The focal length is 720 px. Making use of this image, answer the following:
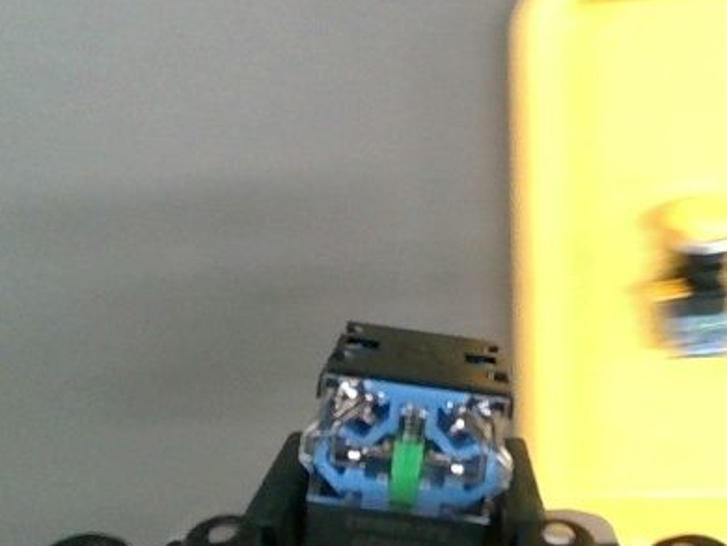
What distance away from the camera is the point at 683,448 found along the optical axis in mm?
413

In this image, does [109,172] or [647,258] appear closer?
[647,258]

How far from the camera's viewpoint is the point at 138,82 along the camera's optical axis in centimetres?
38.0

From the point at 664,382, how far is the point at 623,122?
6.03 inches

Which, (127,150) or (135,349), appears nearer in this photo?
(127,150)

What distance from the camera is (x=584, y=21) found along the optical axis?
330mm

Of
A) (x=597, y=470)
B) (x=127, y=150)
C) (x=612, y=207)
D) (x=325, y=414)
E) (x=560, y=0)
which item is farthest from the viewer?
(x=597, y=470)

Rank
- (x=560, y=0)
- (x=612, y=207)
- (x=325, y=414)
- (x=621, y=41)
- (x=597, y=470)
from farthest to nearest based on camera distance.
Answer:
(x=597, y=470)
(x=612, y=207)
(x=621, y=41)
(x=560, y=0)
(x=325, y=414)

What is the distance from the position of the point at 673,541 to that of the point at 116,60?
353mm

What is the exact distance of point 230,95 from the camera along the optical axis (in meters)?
0.376

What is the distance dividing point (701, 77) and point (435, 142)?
136 millimetres

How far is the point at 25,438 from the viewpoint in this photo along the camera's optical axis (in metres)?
0.478

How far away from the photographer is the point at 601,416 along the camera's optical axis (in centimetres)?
41.2

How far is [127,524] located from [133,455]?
0.180ft

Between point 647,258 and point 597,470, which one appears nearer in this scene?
point 647,258

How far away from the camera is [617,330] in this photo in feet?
1.278

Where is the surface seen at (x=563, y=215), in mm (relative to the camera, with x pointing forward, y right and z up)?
(367, 104, 30)

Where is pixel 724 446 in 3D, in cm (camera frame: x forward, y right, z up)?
(40.8, 21.1, -10.2)

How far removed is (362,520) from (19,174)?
1.145 feet

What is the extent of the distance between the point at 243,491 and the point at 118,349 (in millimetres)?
118

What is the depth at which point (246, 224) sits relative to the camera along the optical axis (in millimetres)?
401

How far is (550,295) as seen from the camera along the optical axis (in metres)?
0.376

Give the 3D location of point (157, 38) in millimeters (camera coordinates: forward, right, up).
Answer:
(370, -103, 119)
